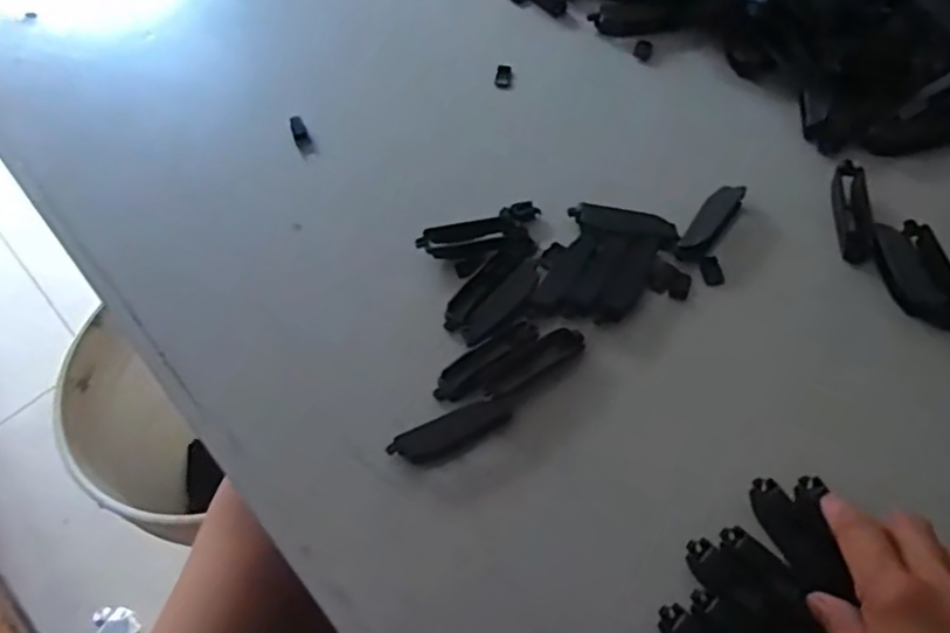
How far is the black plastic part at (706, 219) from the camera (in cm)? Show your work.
Endpoints: (736, 186), (682, 261)
Actual span ≈ 6.4 cm
Apparent span = √((736 − 682)² + (261 − 186)²) = 92 px
Focal length ≈ 730 px
Distance = focal length × actual span ÷ apparent span = 730 × 6.4 ÷ 92 = 50.8 cm
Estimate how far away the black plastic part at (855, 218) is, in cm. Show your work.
Endpoints: (843, 160), (862, 264)
Actual span ≈ 7.3 cm
Apparent span = √((862 − 843)² + (264 − 160)²) = 106 px
Distance = focal length × actual span ÷ apparent span = 730 × 7.3 ÷ 106 = 50.3 cm
